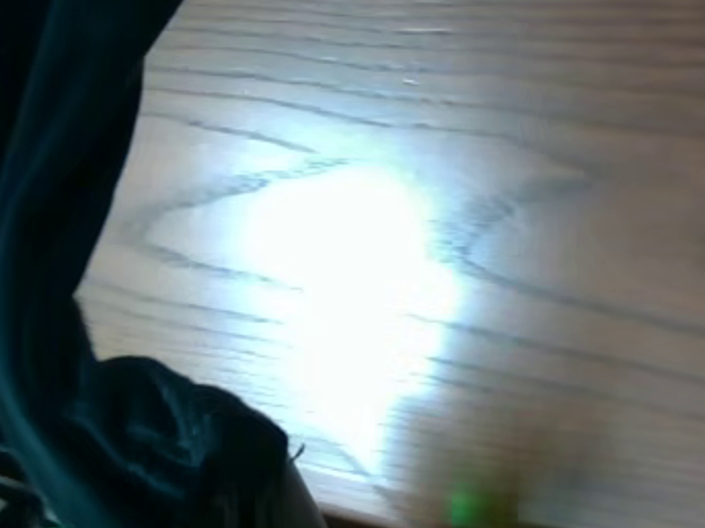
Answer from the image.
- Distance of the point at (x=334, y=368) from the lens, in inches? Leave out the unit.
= 11.9
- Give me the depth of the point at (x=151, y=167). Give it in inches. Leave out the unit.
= 10.8
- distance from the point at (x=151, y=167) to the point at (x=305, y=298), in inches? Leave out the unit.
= 3.4
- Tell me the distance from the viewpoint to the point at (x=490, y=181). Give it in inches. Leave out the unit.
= 9.8
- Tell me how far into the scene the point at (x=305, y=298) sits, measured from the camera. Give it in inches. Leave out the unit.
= 11.4
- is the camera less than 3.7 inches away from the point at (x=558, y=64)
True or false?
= False
